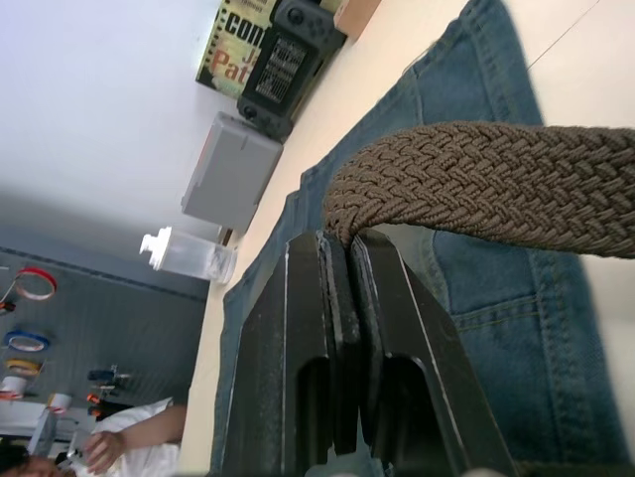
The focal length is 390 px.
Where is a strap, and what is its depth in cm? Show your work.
Position in the image: (541, 188)
Endpoints: (479, 237), (483, 124)
Span in pixels = sqrt((483 - 479)**2 + (237 - 124)**2) = 113 px
True span ~ 2.5 cm
Depth = focal length * true span / span in pixels = 390 * 2.5 / 113 = 8.6 cm
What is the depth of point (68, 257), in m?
0.892
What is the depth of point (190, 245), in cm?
69.9
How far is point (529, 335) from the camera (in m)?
0.159
